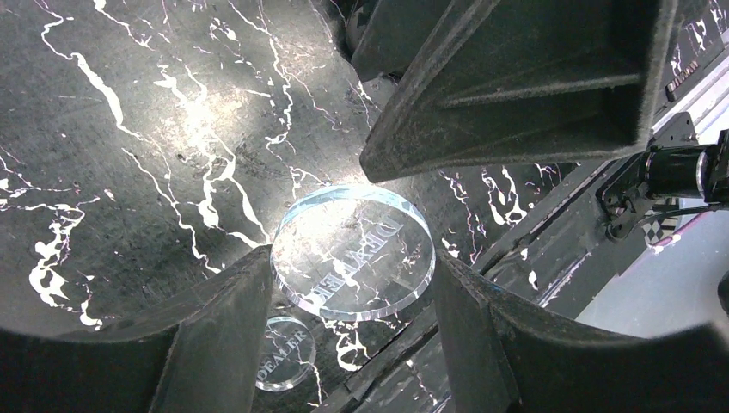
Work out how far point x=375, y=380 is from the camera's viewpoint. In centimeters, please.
34.4 cm

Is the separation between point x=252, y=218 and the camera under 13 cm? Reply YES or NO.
NO

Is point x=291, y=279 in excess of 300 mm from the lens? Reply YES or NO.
NO

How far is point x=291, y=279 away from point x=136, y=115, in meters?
0.186 m

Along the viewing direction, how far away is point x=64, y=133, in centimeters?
23.3 cm

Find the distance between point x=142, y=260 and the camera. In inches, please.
10.1 in

